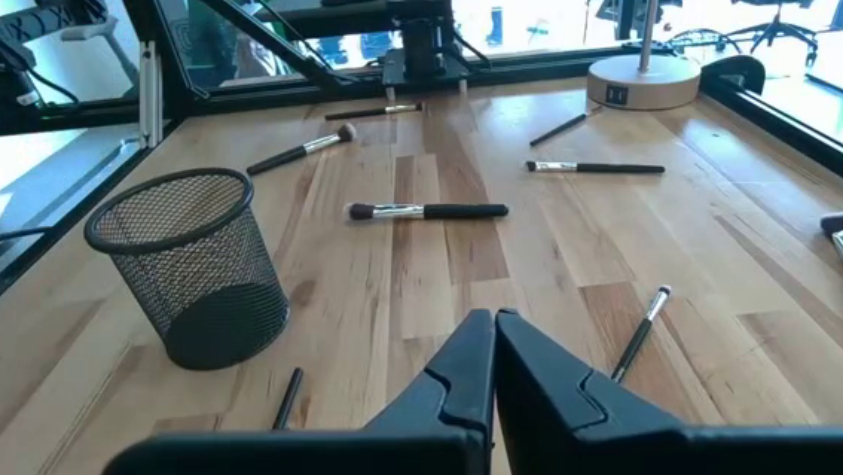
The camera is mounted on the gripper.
If this photo were mirrored horizontally, would the silver-ferruled makeup brush at (360, 212) appear to the left or right of the slim black-handled makeup brush at (839, 222)? right
If a grasp were aimed at the exact centre of this view, on which side of the slim black-handled makeup brush at (839, 222) would the gripper close, left or right? left
